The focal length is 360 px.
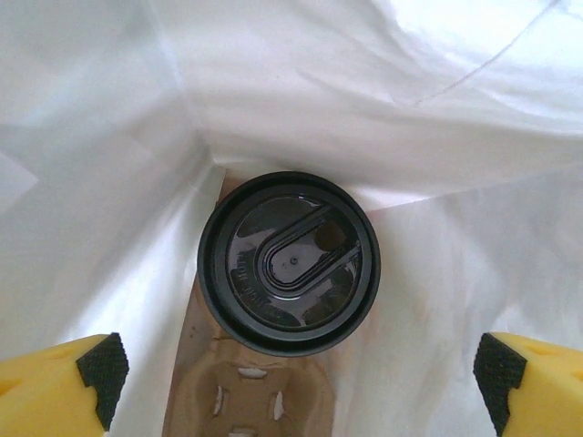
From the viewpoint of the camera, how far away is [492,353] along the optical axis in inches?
3.37

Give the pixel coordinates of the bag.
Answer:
(274, 91)

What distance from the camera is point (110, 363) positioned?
89 mm

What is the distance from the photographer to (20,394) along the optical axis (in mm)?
64

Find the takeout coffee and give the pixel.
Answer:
[289,263]

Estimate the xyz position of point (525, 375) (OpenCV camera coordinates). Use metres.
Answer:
(0.049, 0.033, 0.074)

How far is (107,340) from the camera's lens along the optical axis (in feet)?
0.287

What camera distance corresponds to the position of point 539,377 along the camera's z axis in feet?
0.229

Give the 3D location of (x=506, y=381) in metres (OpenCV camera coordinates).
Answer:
(0.049, 0.037, 0.080)

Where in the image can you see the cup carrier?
(246, 406)

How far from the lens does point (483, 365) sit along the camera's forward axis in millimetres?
90

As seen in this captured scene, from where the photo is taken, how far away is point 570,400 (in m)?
0.062

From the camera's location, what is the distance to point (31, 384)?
0.218ft
